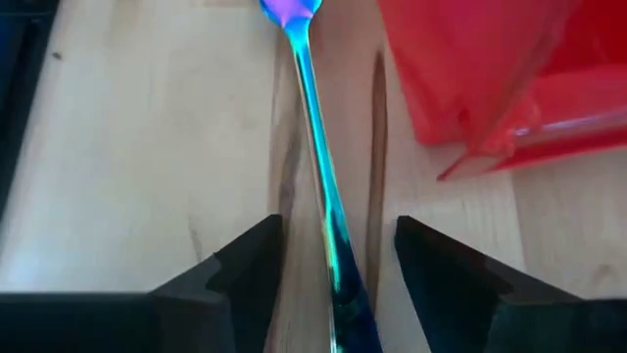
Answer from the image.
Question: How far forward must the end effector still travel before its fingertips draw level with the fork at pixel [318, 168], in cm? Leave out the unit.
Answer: 0.6

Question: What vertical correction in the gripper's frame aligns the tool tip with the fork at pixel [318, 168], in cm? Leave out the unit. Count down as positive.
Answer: -2.0

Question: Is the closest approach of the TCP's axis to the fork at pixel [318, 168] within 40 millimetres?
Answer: yes

